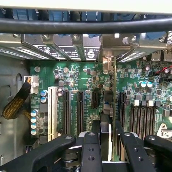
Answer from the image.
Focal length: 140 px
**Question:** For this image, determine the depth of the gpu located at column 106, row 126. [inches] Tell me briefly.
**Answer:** Looks like 5.1 inches.

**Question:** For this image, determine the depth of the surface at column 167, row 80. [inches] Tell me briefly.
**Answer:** Looks like 7.9 inches.

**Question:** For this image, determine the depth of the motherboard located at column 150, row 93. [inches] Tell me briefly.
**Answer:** Looks like 8.2 inches.

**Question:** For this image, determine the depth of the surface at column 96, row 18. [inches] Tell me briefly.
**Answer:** Looks like 2.9 inches.

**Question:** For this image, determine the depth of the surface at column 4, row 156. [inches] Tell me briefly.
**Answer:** Looks like 6.7 inches.

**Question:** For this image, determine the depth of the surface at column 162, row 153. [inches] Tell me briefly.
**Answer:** Looks like 3.5 inches.

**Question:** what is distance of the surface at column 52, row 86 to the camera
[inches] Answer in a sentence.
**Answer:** The camera is 8.4 inches from the surface at column 52, row 86.

